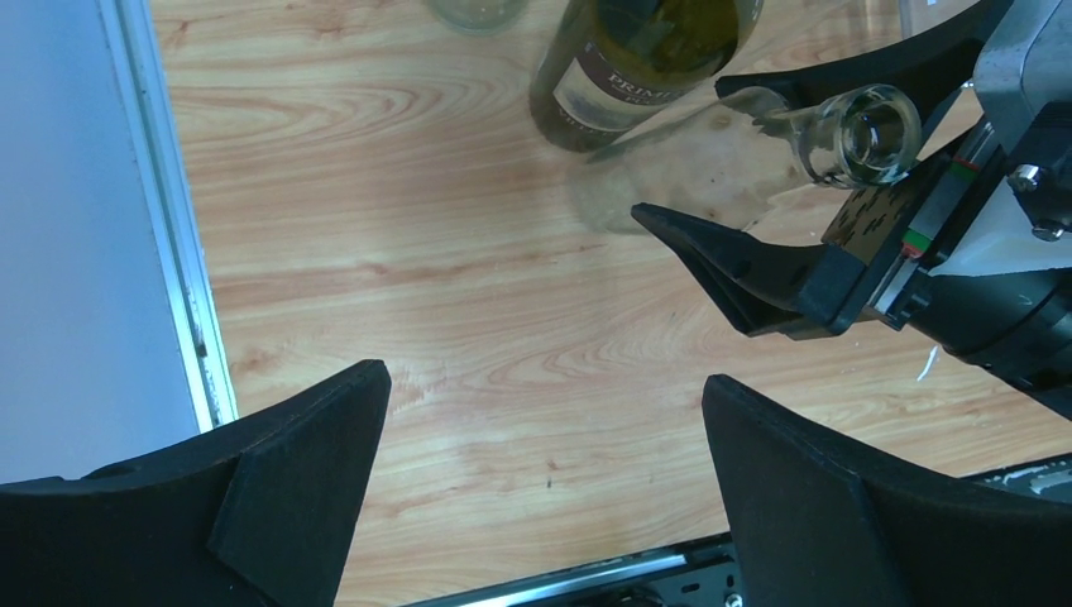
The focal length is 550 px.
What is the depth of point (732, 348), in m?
0.438
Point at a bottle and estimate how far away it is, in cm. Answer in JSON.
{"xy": [731, 180], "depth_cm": 21.1}
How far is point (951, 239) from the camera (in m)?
0.152
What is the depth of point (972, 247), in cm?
14.8
